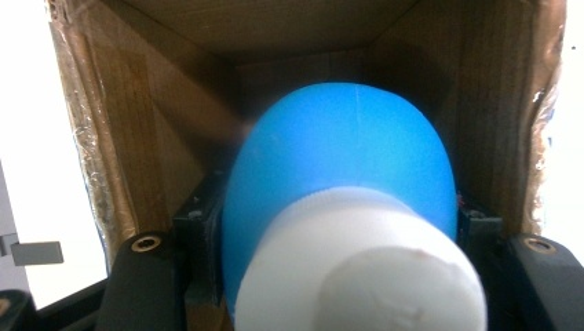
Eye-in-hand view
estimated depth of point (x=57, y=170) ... 246 millimeters
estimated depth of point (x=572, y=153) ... 225 millimeters
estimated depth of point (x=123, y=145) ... 71 millimeters
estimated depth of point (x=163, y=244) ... 68 millimeters
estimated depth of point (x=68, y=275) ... 263 millimeters
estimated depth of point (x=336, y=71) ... 211 millimeters
